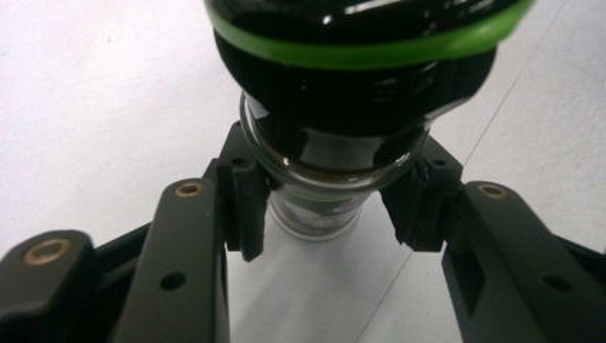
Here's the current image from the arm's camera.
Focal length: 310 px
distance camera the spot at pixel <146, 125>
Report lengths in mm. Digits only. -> 153
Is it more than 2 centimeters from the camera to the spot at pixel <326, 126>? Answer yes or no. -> yes
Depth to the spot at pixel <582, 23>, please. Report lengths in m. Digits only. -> 0.185
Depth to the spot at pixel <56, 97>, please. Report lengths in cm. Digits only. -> 15.8
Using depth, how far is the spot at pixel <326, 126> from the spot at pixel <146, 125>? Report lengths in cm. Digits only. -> 14.0
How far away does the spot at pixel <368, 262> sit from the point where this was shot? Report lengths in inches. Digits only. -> 5.2
